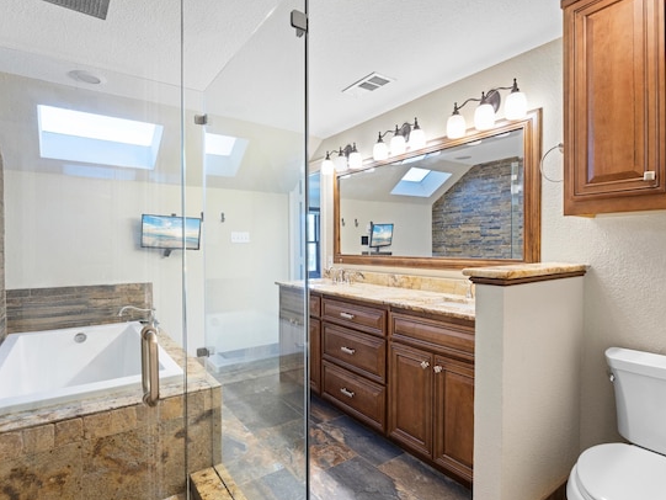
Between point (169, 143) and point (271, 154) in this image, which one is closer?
point (271, 154)

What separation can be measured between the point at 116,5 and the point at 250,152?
930 millimetres

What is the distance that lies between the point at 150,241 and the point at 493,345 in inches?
103

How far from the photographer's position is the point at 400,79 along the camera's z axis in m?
2.47

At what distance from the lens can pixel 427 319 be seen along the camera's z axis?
196 centimetres

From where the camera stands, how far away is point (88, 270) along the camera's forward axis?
2640 mm

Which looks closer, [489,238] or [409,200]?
[489,238]

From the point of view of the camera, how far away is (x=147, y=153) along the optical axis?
9.59 ft

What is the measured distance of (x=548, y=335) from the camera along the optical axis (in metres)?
1.63

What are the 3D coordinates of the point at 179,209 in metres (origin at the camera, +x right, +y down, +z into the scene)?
(-1.31, -0.34, 3.12)

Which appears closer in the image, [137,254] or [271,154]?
[271,154]

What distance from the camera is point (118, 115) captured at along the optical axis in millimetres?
2756

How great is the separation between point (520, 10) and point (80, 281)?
3142 millimetres

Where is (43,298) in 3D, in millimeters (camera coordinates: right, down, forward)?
(-1970, 330, 2508)

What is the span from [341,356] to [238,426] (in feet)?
3.07

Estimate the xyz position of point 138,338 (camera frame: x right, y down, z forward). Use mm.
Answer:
(-1391, 628, 2638)

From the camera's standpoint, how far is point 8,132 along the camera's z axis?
2362 mm

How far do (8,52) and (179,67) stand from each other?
94cm

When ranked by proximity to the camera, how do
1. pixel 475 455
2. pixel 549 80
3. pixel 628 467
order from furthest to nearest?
pixel 549 80, pixel 475 455, pixel 628 467

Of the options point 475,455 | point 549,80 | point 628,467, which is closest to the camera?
point 628,467

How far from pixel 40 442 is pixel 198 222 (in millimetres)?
1463

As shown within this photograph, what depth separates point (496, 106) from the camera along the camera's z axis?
2.23 metres

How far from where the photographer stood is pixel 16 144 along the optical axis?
2.40 m
